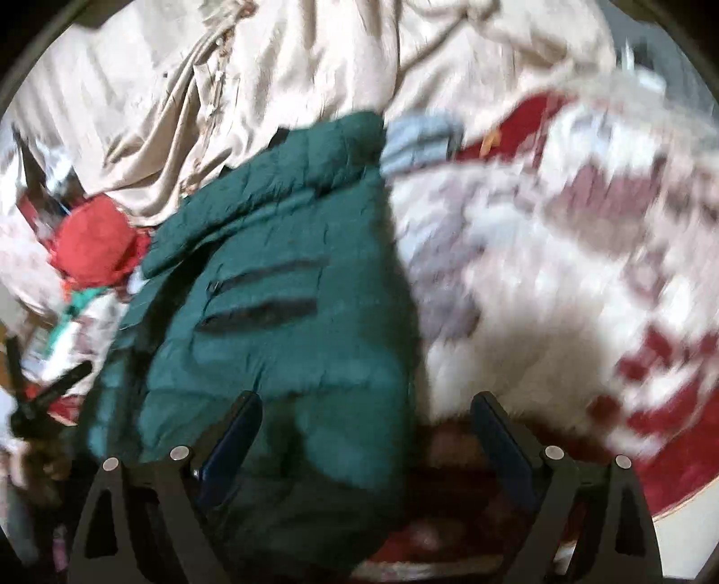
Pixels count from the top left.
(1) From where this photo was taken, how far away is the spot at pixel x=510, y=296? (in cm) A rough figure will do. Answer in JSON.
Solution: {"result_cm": 14}
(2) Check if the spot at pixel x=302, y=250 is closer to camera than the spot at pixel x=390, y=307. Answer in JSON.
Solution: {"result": false}
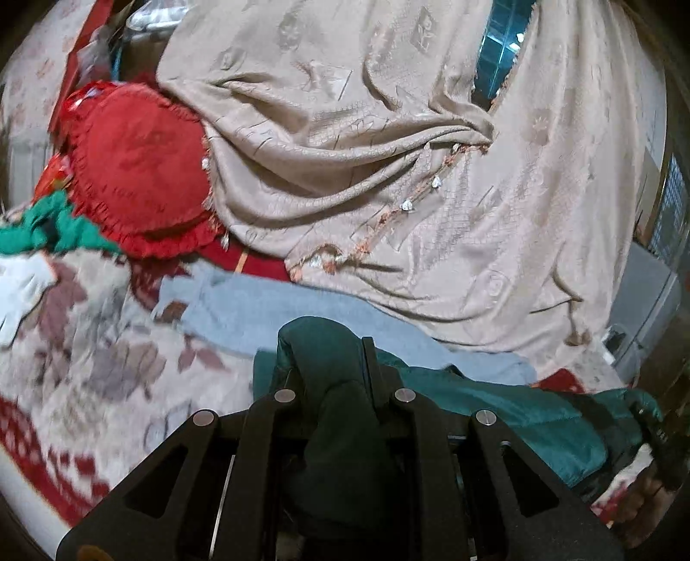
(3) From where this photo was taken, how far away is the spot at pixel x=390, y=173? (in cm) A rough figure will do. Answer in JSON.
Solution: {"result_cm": 50}
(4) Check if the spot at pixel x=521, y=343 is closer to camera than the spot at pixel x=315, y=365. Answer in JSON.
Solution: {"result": false}
